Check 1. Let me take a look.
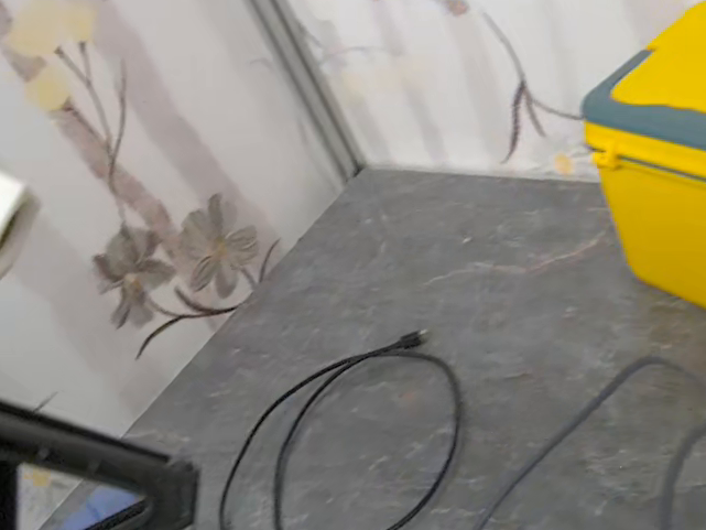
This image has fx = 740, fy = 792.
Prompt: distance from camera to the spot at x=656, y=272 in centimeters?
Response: The range from the camera to the spot at x=656, y=272 is 56 centimeters.

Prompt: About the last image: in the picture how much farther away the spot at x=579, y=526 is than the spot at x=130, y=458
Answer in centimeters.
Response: Behind the spot at x=130, y=458, at a greater camera distance, sits the spot at x=579, y=526, by 22 centimeters.

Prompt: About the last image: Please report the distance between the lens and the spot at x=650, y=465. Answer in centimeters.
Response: Looking through the camera, the spot at x=650, y=465 is about 47 centimeters away.

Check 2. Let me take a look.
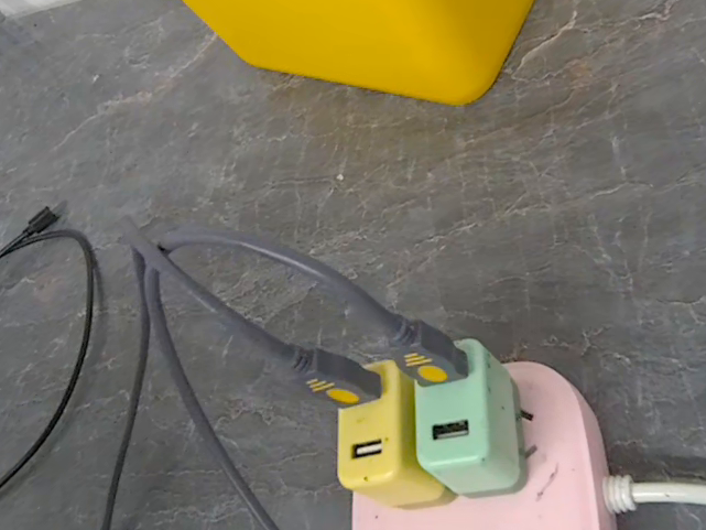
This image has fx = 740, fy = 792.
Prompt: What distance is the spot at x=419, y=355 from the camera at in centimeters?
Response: The spot at x=419, y=355 lies at roughly 23 centimeters from the camera.

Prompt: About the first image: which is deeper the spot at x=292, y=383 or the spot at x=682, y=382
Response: Of the pair the spot at x=292, y=383 and the spot at x=682, y=382, the one farther out is the spot at x=292, y=383.

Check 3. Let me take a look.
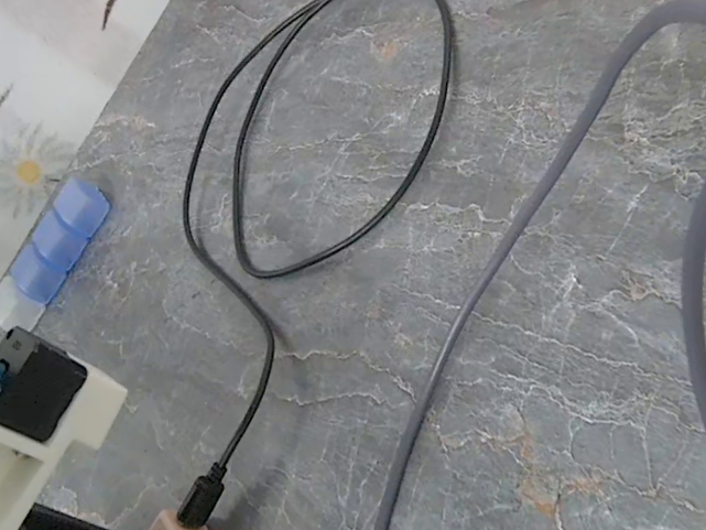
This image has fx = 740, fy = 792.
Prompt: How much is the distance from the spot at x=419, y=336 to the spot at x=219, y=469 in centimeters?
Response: The straight-line distance between the spot at x=419, y=336 and the spot at x=219, y=469 is 13 centimeters.

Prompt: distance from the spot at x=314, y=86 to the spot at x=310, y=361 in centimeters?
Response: distance from the spot at x=314, y=86 to the spot at x=310, y=361 is roughly 17 centimeters

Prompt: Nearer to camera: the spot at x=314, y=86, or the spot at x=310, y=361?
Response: Between the spot at x=310, y=361 and the spot at x=314, y=86, the nearer to the camera turns out to be the spot at x=310, y=361.

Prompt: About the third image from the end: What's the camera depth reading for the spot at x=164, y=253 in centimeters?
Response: From the lens, the spot at x=164, y=253 is about 84 centimeters away.

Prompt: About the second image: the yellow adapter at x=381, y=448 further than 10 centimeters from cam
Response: yes

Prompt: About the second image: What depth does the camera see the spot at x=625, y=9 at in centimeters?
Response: The spot at x=625, y=9 sits 37 centimeters from the camera.

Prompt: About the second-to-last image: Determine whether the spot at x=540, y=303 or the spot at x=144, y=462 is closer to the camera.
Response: Checking the spot at x=540, y=303 against the spot at x=144, y=462, the one with less depth is the spot at x=540, y=303.

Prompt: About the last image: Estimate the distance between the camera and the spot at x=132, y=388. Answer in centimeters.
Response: The camera's distance to the spot at x=132, y=388 comes out to 47 centimeters.

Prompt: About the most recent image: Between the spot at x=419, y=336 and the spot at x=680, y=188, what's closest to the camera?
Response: Of the spot at x=419, y=336 and the spot at x=680, y=188, the lower depth value goes to the spot at x=680, y=188.

